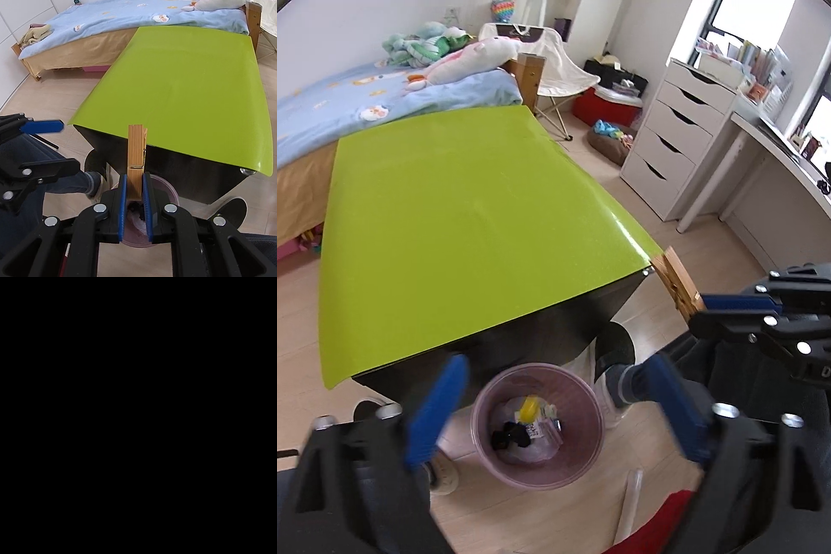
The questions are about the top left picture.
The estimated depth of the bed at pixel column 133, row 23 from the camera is 63 cm.
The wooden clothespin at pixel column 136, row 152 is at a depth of 12 cm.
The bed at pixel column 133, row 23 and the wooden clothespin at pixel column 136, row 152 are 77 cm apart.
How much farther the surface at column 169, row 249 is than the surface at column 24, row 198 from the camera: 39 cm.
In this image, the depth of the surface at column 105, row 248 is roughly 52 cm.
